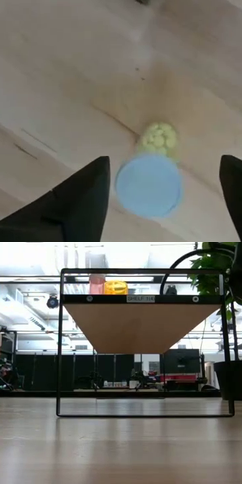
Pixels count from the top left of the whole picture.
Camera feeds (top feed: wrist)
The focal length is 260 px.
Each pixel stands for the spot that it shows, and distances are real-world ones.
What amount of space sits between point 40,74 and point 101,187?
0.102 m

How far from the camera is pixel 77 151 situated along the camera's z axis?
17.6cm

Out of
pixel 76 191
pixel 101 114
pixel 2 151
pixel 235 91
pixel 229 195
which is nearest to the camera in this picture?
pixel 76 191

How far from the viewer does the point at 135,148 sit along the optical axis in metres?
0.166

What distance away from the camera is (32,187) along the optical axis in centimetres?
19.2

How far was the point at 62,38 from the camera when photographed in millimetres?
157

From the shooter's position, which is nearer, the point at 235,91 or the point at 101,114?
the point at 235,91

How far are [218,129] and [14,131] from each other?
0.131m

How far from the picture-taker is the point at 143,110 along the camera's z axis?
6.21 inches

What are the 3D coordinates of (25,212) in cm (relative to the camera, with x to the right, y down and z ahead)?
(-2.2, 2.1, 6.3)

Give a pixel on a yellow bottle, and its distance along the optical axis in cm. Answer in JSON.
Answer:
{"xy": [152, 175], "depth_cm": 10.3}

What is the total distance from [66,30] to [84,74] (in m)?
0.026

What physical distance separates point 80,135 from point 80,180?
0.093 metres

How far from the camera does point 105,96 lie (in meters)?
0.161

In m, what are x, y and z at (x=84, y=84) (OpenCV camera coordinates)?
(-0.022, -0.022, 0.162)

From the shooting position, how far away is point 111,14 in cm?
14.6

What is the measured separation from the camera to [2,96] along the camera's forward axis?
176 mm

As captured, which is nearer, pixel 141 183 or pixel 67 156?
pixel 141 183
